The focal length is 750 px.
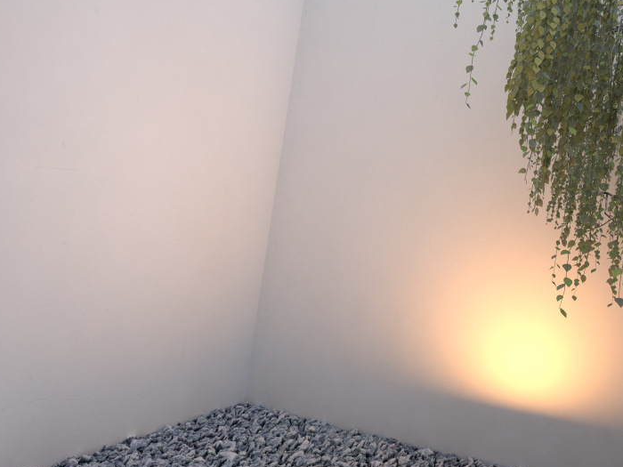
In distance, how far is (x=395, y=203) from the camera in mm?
3867

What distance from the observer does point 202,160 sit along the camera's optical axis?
374 centimetres

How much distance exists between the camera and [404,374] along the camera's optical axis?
3820 millimetres

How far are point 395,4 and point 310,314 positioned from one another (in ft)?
5.46

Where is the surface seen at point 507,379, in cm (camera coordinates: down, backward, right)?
(71, -353, 94)

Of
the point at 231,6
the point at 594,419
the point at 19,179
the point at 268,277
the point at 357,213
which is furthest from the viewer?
the point at 268,277

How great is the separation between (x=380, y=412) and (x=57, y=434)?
4.69 feet

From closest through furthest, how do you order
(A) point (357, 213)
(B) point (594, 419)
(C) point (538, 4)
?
(C) point (538, 4) → (B) point (594, 419) → (A) point (357, 213)

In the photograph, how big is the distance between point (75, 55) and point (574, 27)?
191 cm

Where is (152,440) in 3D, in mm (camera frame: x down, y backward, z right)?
(929, -3661, -659)

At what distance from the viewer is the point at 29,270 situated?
3.09m

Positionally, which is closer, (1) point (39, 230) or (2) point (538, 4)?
(2) point (538, 4)

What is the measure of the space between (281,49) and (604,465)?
2.67 metres

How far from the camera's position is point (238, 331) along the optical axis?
4181mm

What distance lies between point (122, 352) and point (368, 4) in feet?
6.68

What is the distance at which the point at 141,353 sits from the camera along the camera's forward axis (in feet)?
11.9

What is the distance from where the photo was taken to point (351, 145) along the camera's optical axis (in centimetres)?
401

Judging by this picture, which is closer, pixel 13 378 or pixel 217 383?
pixel 13 378

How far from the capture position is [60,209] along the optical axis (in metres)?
3.15

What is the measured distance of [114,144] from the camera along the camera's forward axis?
10.8 feet

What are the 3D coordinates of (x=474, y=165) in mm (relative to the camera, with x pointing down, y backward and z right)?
(-341, -3642, 782)

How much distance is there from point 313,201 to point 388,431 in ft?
4.18

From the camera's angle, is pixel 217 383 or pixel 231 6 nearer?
pixel 231 6
